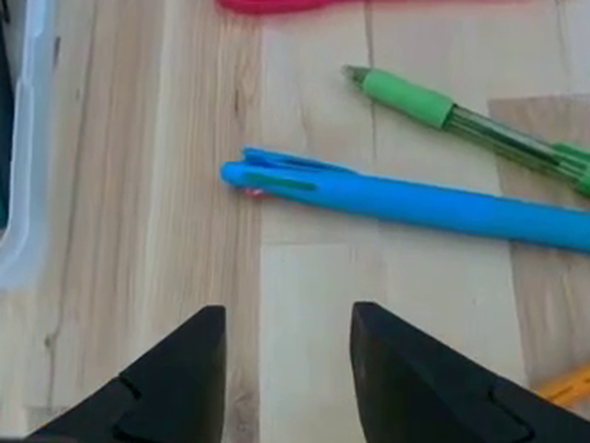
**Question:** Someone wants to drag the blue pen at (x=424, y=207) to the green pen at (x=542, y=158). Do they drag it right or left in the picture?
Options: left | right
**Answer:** right

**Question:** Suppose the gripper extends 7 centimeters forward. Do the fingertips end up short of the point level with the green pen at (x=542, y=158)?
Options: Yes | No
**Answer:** Yes

